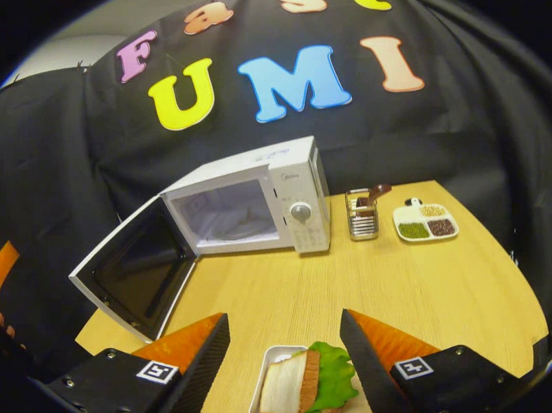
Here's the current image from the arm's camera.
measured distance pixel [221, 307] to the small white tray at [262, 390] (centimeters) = 24
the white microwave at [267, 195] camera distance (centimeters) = 48
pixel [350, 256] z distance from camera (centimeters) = 45
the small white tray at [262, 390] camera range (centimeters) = 19
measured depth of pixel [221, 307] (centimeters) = 41
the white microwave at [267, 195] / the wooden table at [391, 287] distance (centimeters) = 33
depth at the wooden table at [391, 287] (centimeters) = 34
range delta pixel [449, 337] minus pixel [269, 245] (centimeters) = -35
